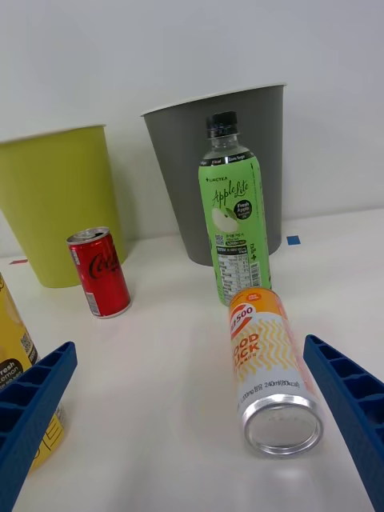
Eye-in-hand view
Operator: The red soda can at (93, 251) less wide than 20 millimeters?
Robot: no
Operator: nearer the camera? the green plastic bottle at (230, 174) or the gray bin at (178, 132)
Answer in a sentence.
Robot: In this photo, of the green plastic bottle at (230, 174) and the gray bin at (178, 132), the one closer to the camera is the green plastic bottle.
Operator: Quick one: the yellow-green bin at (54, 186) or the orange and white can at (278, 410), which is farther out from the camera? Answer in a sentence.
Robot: Of the orange and white can at (278, 410) and the yellow-green bin at (54, 186), the one farther from the camera is the yellow-green bin.
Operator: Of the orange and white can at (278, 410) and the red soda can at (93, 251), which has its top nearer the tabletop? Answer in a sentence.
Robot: The one that's less tall is the orange and white can.
